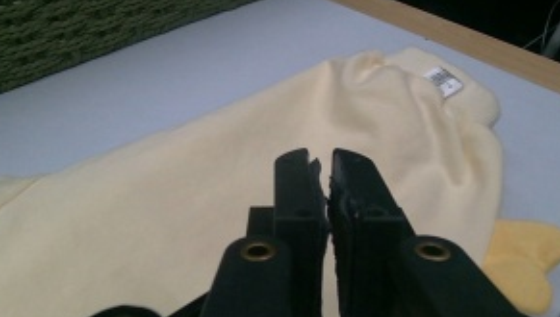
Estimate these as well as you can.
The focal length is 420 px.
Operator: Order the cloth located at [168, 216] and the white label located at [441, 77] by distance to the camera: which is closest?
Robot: the cloth
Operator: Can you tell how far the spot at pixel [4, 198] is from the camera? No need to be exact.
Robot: roughly 16 centimetres
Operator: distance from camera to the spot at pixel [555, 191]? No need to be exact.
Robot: roughly 23 centimetres
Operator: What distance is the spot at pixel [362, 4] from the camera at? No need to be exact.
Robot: roughly 44 centimetres
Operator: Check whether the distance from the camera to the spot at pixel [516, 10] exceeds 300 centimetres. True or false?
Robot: false
